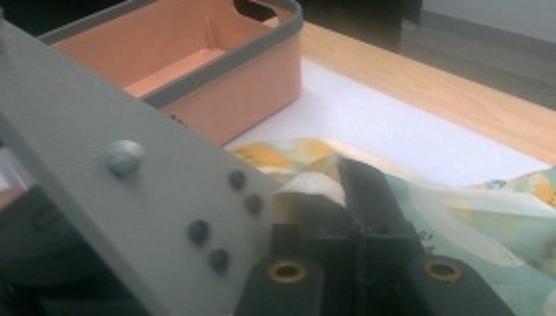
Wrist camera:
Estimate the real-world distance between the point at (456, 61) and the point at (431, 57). 9.1 centimetres
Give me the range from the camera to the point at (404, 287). 6.8 centimetres
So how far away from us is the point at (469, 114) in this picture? 42.5 centimetres
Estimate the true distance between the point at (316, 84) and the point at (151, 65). 19.5 centimetres
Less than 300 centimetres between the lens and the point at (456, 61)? yep
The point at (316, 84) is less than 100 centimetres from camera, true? yep
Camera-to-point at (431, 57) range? 166.1 centimetres
